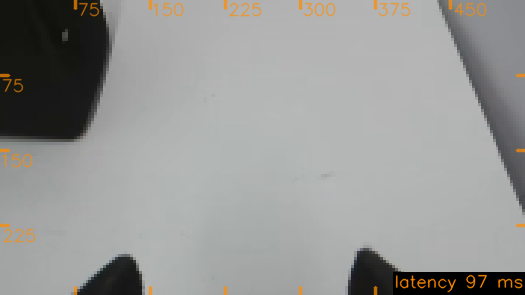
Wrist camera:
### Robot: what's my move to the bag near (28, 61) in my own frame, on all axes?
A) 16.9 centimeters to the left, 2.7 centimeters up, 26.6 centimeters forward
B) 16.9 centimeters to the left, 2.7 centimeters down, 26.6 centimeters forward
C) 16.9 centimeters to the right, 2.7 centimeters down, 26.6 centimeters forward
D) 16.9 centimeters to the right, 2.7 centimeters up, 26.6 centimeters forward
A

